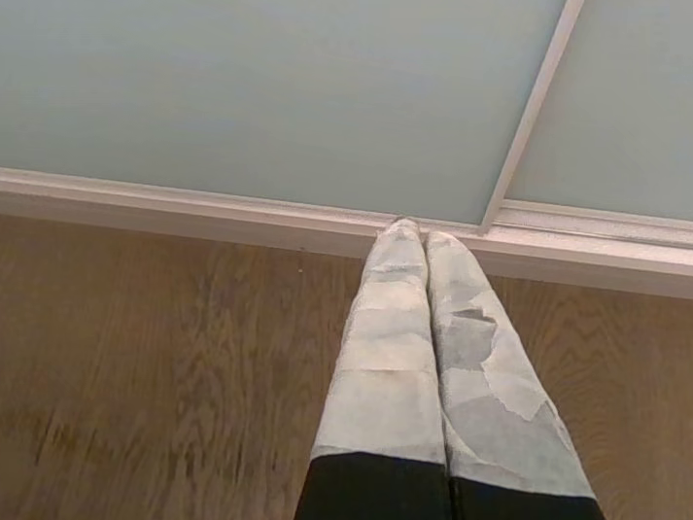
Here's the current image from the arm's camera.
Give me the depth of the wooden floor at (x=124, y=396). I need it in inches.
approx. 27.6 inches
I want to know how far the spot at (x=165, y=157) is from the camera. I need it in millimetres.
approx. 692 millimetres
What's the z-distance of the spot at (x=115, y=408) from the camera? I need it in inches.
approx. 27.3 inches
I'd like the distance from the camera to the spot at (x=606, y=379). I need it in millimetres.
approx. 717 millimetres
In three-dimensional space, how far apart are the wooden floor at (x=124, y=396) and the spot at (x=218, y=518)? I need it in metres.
approx. 0.172 metres
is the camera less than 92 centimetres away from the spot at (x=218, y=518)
yes
